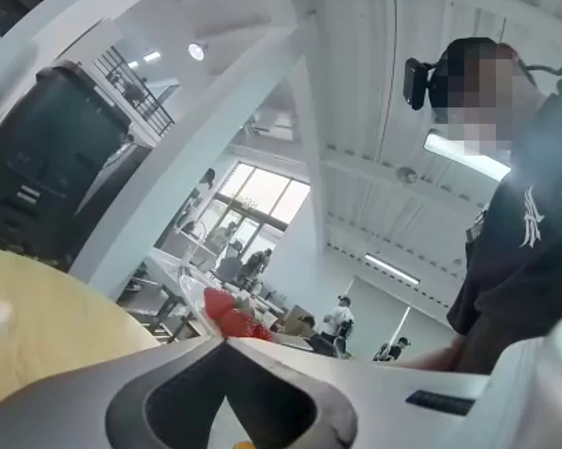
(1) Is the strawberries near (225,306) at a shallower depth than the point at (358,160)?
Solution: yes
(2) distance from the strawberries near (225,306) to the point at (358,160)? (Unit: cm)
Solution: 263 cm
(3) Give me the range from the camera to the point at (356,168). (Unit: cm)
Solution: 244 cm
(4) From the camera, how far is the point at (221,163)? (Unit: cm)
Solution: 554 cm
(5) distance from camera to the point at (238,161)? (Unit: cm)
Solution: 558 cm
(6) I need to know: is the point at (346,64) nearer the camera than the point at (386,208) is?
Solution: yes
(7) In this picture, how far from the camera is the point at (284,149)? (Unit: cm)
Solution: 536 cm
